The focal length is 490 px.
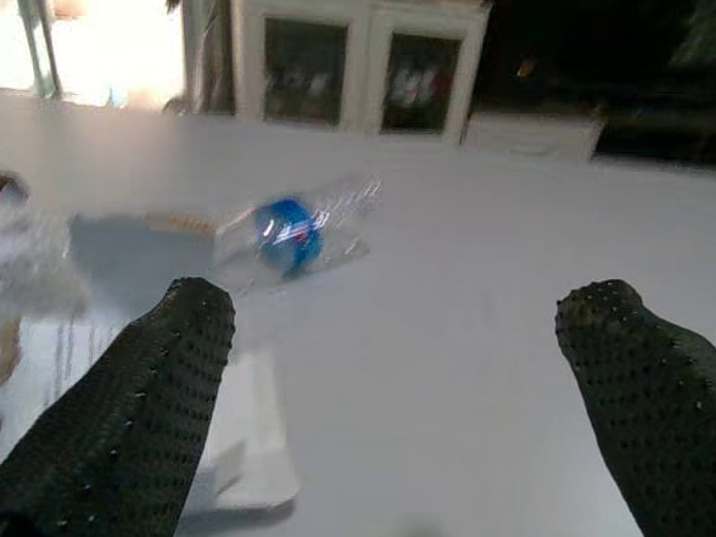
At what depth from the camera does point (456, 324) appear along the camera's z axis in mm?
298

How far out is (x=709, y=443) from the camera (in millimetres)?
63

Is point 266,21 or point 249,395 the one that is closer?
point 249,395

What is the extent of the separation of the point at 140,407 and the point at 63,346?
0.530 ft

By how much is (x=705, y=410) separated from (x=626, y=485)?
2.2cm

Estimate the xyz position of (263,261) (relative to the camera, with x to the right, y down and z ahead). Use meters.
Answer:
(-0.060, -0.005, 0.314)

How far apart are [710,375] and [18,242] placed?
26.3cm

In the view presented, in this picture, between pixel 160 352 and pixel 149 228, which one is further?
pixel 149 228

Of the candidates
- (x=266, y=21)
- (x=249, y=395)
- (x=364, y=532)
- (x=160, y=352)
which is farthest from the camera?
(x=266, y=21)

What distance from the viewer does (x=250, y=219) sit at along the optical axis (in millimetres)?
322

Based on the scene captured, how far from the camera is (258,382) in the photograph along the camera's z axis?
0.775 ft

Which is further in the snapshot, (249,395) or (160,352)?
(249,395)

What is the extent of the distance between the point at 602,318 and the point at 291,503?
0.143 m

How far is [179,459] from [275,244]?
246 millimetres

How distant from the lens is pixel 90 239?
0.209 m

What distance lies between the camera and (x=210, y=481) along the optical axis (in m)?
0.187

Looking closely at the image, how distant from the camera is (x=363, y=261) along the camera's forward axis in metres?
0.356

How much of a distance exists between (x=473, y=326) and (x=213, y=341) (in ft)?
0.765

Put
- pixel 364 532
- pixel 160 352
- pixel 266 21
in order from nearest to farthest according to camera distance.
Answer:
1. pixel 160 352
2. pixel 364 532
3. pixel 266 21

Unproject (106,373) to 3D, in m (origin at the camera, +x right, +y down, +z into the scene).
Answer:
(-0.034, 0.014, 0.066)

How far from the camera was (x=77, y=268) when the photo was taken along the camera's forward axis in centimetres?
21.3

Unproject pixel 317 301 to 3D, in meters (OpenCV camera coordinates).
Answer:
(-0.025, 0.020, 0.305)

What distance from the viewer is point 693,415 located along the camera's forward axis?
66 mm
